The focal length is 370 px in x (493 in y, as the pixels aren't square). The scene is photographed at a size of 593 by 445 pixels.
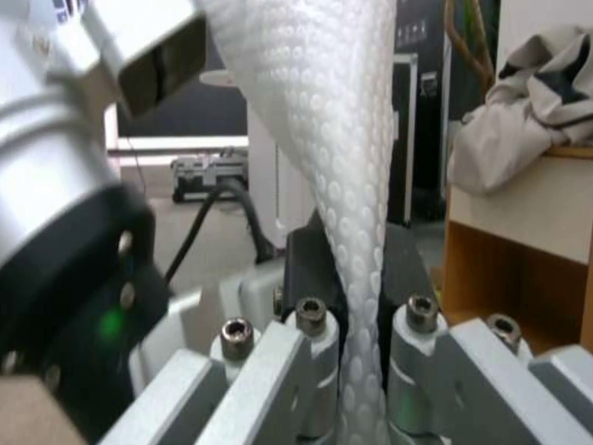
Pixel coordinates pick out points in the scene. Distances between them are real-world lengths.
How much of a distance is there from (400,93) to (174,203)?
1.811 m

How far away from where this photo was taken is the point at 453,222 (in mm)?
978

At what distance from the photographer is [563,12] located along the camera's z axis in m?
1.188

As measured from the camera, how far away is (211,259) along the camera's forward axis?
1729mm

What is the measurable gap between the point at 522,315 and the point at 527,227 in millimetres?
354

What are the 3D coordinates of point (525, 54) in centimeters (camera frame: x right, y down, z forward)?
(50.9, -28.1, 80.7)

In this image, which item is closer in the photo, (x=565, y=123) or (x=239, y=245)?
(x=565, y=123)

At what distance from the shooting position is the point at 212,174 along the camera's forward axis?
289.6 cm

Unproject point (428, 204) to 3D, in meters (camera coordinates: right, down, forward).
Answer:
(0.774, -0.079, 2.151)

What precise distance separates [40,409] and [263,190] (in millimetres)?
1094

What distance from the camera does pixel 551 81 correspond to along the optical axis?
71.7 centimetres

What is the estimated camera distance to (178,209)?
8.827 ft

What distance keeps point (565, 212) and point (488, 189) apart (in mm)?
146

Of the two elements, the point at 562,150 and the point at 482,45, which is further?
the point at 482,45

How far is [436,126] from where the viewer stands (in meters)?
2.187

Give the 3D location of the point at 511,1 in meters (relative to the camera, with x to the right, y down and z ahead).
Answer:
(0.807, -0.623, 1.362)

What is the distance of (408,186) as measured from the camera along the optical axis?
191.7cm

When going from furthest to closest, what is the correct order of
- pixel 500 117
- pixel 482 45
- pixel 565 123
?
pixel 482 45, pixel 500 117, pixel 565 123

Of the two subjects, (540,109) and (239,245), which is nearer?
(540,109)

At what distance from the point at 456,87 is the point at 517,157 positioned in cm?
152.6

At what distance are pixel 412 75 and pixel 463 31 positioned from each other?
0.341m

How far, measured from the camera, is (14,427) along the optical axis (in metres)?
0.814

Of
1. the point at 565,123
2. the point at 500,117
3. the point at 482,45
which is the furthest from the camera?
the point at 482,45
